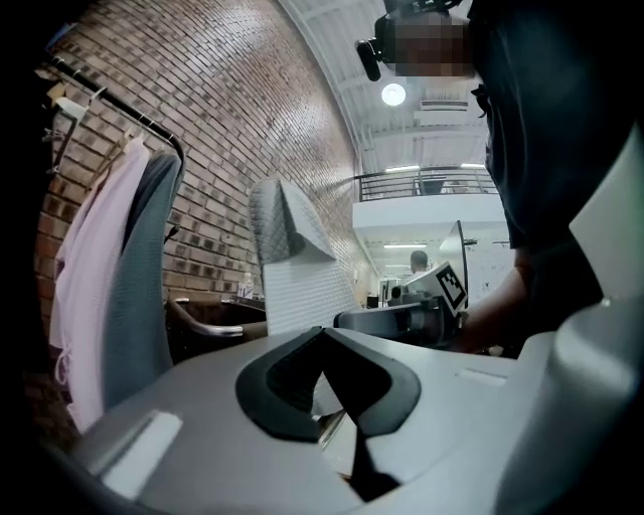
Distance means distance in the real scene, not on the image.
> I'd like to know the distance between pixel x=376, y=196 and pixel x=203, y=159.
around 3.53 m
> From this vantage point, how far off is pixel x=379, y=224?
around 2.91 m
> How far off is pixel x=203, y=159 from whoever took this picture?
around 0.54 m
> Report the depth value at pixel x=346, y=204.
around 2.75 m
